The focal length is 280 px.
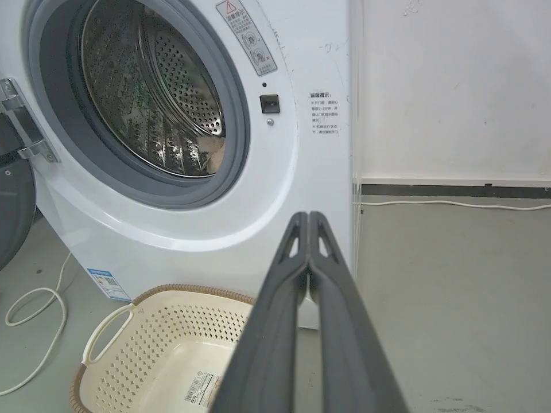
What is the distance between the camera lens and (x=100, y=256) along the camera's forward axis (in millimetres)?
622

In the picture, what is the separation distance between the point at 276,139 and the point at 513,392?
579 mm

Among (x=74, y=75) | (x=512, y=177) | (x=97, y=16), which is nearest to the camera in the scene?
(x=97, y=16)

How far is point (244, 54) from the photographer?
31.1 cm

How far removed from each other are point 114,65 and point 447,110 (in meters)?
0.781

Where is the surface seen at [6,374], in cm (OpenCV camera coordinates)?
(-60.2, 37.7, 64.5)

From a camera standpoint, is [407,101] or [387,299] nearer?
[387,299]

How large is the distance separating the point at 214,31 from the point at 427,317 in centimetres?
63.9

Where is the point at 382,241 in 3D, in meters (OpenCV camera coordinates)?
(0.304, 0.098, 0.771)

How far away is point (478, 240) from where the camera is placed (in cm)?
70.3

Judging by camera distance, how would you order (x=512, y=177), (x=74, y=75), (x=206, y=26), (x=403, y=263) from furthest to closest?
(x=512, y=177) > (x=403, y=263) > (x=74, y=75) > (x=206, y=26)

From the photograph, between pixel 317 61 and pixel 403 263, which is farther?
pixel 403 263

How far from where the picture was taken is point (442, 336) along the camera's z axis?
53.1cm

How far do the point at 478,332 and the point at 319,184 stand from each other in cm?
48.2

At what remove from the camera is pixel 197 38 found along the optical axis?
31.2cm

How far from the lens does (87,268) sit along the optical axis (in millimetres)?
669

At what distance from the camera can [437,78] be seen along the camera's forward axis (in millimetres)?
688

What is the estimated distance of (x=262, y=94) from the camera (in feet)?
1.086

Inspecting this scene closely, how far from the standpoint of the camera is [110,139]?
53.1 cm

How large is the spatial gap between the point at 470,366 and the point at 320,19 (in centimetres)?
61.2

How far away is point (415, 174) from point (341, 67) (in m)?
0.701

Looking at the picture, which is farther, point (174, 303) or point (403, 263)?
point (403, 263)

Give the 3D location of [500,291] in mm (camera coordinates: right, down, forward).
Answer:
(507, 192, 577)
